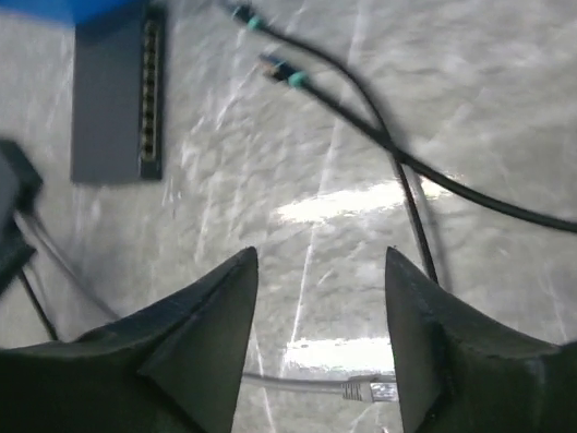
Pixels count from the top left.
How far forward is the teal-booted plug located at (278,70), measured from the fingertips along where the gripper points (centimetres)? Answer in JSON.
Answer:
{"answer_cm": 19.8}
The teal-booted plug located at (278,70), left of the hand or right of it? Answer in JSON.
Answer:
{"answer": "left"}
